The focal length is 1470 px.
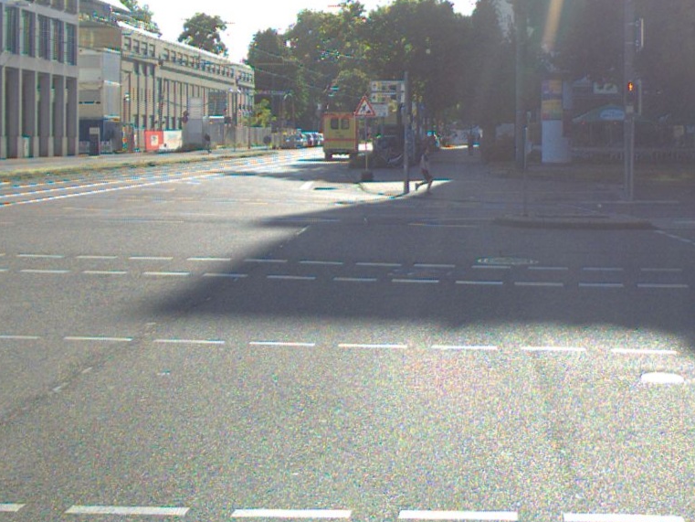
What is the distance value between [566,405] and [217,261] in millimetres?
9874

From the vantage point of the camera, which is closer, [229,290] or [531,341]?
[531,341]

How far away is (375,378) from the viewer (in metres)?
9.93

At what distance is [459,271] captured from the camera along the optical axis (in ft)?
57.7

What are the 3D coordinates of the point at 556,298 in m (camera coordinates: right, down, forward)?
(2.09, 0.36, 14.74)

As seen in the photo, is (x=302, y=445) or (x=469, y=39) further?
(x=469, y=39)

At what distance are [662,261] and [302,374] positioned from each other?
31.7 feet

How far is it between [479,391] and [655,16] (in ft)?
119

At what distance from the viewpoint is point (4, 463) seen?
7.41 m

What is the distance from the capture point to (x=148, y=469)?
7.24m

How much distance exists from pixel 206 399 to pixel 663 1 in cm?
3689

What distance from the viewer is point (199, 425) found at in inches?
325

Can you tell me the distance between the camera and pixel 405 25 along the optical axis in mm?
76379

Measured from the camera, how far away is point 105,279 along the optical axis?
16081 mm

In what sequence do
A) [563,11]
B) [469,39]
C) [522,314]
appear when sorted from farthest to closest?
1. [469,39]
2. [563,11]
3. [522,314]

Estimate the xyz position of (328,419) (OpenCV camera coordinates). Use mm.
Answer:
(-101, 852, 8545)

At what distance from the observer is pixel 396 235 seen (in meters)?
22.8

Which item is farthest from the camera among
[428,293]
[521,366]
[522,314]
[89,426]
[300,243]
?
[300,243]

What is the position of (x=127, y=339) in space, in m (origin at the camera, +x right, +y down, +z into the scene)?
(-1.67, 0.57, 11.65)

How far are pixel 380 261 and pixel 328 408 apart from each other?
9793mm

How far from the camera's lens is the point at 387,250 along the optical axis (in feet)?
65.1

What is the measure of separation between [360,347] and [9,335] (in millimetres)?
2682
